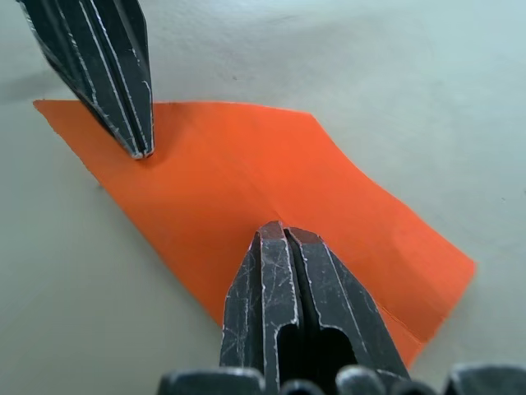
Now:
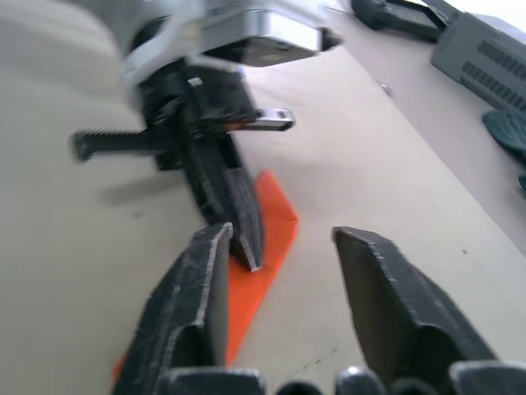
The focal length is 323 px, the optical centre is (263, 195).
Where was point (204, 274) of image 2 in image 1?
on the gripper
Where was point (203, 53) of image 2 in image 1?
out of view
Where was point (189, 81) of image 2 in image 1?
out of view
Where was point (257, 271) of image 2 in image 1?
moved
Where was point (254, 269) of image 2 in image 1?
moved
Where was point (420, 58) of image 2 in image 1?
out of view
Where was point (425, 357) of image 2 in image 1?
on the gripper
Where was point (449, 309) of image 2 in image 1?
on the gripper
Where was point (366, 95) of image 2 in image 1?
out of view
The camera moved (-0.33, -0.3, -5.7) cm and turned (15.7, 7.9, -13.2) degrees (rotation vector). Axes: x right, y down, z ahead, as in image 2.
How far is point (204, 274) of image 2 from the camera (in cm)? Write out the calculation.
Same point in image 1: it moves with the camera, so can't triangulate
Depth by eye ≈ 7.0 cm
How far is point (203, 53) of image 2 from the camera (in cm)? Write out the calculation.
Same point in image 1: out of view, so can't triangulate
Depth by eye ≈ 14.9 cm
